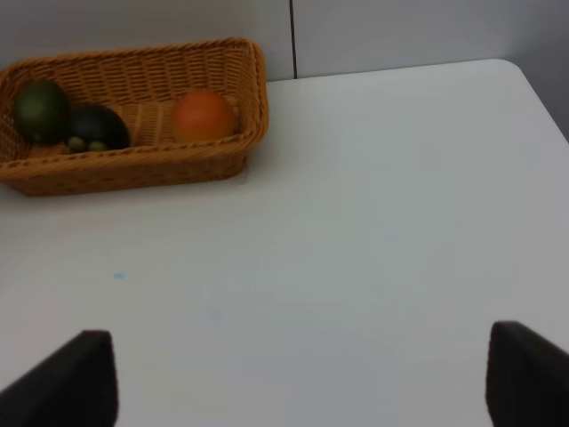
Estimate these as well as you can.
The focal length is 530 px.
Tell me which way, left or right, the TCP should go for the orange-tan basket at pixel (x=133, y=169).
=> left
fingertips to the orange-tan basket at pixel (x=133, y=169), forward component along the approach axis only?
=> roughly 39.4 centimeters
